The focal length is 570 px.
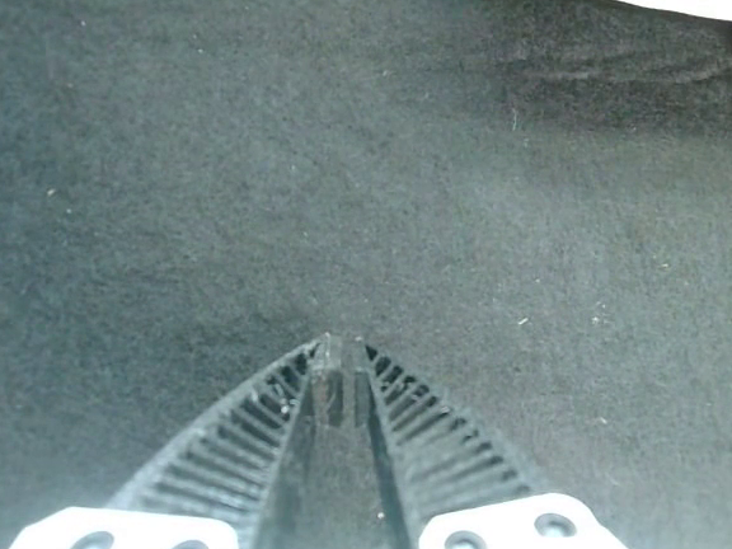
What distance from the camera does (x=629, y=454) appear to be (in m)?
0.153

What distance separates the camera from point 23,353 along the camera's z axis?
0.145 meters

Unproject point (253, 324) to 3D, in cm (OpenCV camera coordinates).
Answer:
(-2.9, 1.3, 15.2)

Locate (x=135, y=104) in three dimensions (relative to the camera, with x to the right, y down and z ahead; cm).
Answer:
(-6.4, -4.7, 16.2)

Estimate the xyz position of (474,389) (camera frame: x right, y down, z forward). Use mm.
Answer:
(29, 31, 153)

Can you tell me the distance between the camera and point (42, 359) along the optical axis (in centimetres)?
14.5

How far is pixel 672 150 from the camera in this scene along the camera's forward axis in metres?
0.175

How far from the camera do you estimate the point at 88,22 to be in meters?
0.166

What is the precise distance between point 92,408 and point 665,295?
0.517ft

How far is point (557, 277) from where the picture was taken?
162mm

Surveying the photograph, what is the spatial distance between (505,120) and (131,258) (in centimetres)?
11.3

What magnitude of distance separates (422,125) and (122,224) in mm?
88

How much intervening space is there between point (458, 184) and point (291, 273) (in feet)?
0.179

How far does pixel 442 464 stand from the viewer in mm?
93

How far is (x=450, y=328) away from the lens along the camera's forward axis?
156 mm

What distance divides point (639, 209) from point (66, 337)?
6.39 inches

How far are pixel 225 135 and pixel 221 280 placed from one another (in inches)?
1.64

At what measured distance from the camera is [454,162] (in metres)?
0.167
